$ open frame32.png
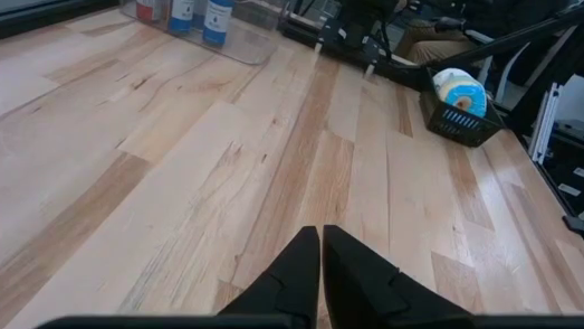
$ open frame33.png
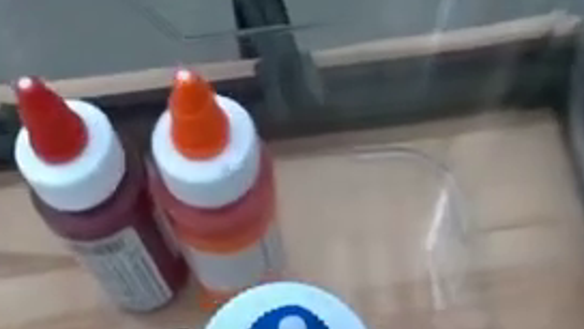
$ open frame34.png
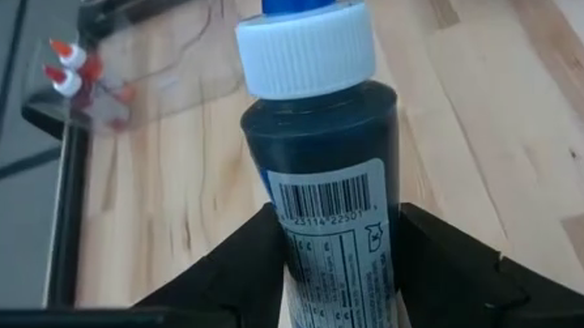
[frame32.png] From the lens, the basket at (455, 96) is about 22 in away.
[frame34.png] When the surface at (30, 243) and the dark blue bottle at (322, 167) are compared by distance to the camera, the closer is the dark blue bottle at (322, 167).
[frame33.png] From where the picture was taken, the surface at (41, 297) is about 11 in away.
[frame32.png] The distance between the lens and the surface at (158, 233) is 10 in.
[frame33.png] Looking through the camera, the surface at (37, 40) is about 9 in away.
